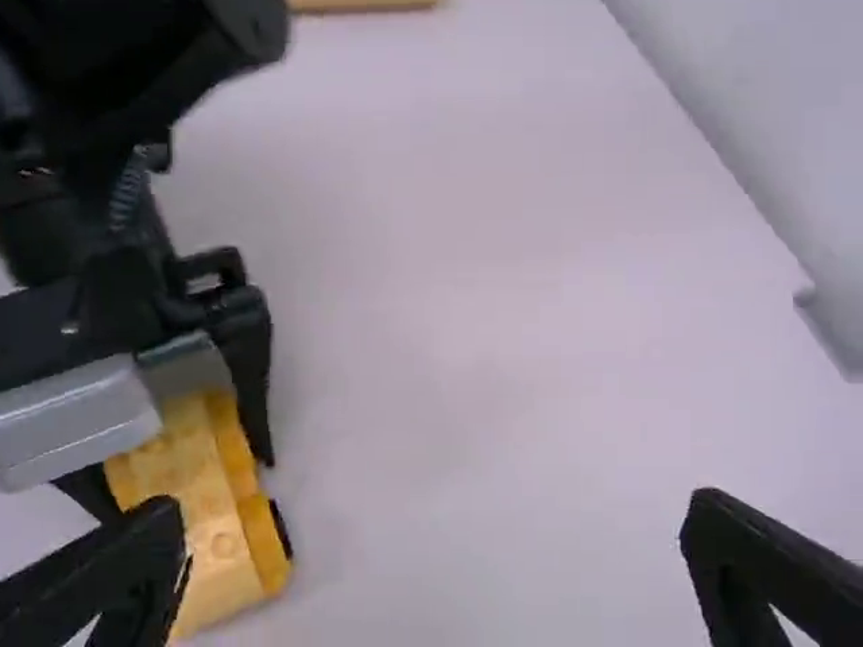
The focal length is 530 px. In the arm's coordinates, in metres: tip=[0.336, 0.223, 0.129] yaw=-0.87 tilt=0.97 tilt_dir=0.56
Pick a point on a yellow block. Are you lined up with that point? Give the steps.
Yellow block: pixel (198, 464)
Spot straight below the gripper: (368, 583)
Gap right in the image ≈ -0.073 m
Gap up in the image ≈ 0.041 m
Image right, in the arm's axes = (cos(yaw), sin(yaw)) = (cos(-0.87), sin(-0.87)) = (0.645, -0.764)
Image up, in the arm's axes = (-sin(yaw), cos(yaw)) = (0.764, 0.645)
Move = gap right × image right + gap up × image up = -0.073 × (0.645, -0.764) + 0.041 × (0.764, 0.645) = (-0.016, 0.082) m
New position = tip + move = (0.336, 0.223) + (-0.016, 0.082) = (0.320, 0.305) m
Length of the move = √((-0.016)² + 0.082²) = 0.084 m
Lined up (within 0.02 m)? 0.084 ≥ 0.02, so no
